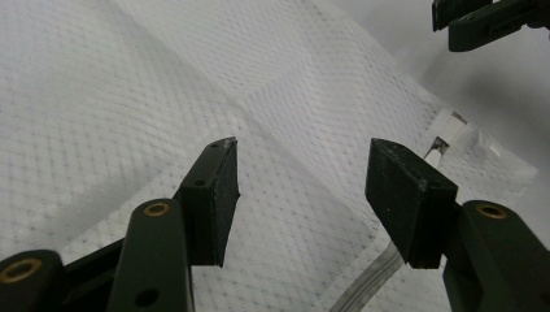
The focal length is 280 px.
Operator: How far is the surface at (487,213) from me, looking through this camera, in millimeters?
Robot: 69 mm or so.
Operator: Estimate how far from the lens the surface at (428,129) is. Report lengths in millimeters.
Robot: 225 mm, roughly.
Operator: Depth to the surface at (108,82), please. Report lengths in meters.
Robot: I'd estimate 0.166 m.
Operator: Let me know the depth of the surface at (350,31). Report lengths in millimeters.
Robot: 250 mm or so.
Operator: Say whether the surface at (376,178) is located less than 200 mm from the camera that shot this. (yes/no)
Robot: yes
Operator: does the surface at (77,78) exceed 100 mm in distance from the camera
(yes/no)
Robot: yes
